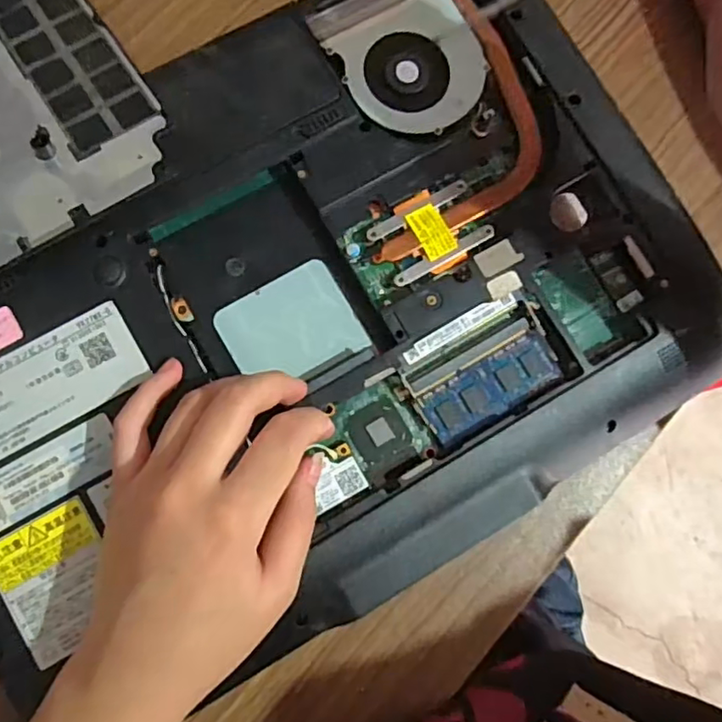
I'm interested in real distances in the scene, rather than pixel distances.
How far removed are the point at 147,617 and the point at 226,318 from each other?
0.443 ft

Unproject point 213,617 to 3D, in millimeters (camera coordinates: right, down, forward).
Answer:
(-52, 89, 200)

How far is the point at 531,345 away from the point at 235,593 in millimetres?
180

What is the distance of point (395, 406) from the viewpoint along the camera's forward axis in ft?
0.94

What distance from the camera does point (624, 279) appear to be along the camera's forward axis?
316mm

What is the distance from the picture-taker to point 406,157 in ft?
0.98

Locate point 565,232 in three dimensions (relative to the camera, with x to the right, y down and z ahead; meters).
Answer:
(0.097, -0.063, 0.316)

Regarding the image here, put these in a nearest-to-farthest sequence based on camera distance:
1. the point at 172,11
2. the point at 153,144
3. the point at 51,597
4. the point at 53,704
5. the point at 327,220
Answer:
the point at 53,704 → the point at 51,597 → the point at 153,144 → the point at 327,220 → the point at 172,11

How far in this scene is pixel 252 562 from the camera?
0.21 m

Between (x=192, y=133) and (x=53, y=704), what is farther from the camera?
(x=192, y=133)

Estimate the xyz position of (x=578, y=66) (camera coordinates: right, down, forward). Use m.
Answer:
(0.104, -0.147, 0.322)

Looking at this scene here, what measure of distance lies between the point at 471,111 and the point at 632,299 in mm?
120

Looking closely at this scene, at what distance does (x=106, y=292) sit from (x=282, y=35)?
152 millimetres

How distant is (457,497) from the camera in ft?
0.91

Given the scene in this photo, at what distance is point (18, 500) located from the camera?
9.05 inches

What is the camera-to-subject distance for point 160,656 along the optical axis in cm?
19.7

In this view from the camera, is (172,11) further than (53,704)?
Yes

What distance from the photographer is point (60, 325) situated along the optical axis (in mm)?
244

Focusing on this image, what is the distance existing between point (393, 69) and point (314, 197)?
0.08 metres

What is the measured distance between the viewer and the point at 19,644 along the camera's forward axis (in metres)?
0.23

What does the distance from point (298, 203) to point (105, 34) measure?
124mm

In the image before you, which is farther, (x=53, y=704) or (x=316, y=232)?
(x=316, y=232)

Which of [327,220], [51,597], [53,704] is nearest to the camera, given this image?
[53,704]
